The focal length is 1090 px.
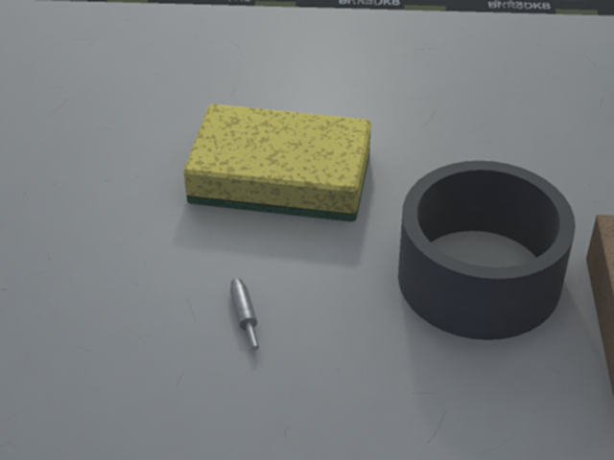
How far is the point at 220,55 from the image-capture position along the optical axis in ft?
2.546

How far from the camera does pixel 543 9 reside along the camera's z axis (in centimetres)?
206.9

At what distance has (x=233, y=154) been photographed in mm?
655

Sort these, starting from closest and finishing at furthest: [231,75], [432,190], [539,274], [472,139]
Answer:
[539,274] < [432,190] < [472,139] < [231,75]

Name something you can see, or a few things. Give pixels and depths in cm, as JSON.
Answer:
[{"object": "plug", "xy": [244, 310], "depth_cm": 58.8}, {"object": "sponge", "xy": [279, 162], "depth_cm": 64.9}]

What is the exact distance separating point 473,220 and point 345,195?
76 mm

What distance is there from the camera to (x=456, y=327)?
0.582 metres

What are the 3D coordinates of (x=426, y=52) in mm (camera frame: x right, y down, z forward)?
(85, -126, 776)

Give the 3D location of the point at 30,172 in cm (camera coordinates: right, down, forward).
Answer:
(-17.4, -3.6, 68.7)

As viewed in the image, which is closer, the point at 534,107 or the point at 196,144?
the point at 196,144

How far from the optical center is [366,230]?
2.119ft

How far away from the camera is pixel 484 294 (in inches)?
22.05

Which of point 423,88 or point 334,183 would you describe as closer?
point 334,183

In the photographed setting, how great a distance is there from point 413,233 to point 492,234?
86 millimetres

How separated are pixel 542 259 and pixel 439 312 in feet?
0.203

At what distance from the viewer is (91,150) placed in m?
0.701

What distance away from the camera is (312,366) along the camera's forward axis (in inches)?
22.54

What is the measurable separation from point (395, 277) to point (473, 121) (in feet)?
0.503
